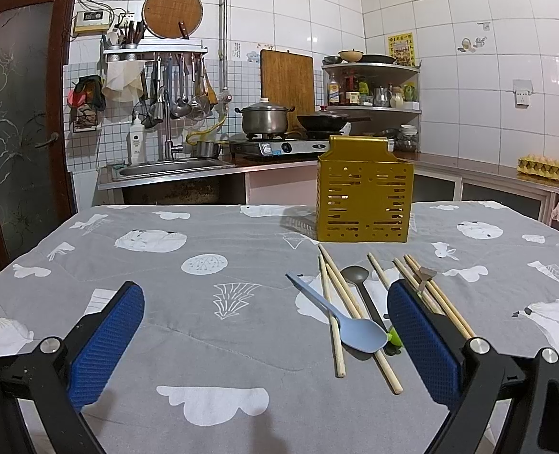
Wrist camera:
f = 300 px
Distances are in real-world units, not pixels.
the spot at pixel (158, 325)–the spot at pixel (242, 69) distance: 1.788 m
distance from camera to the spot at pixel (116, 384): 0.181 m
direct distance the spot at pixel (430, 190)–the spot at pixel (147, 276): 1.548 m
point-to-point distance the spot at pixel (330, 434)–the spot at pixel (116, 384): 0.160 m
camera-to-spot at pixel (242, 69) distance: 1.671 m
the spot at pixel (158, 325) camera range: 0.259 m
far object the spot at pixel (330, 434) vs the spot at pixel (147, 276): the spot at pixel (147, 276)
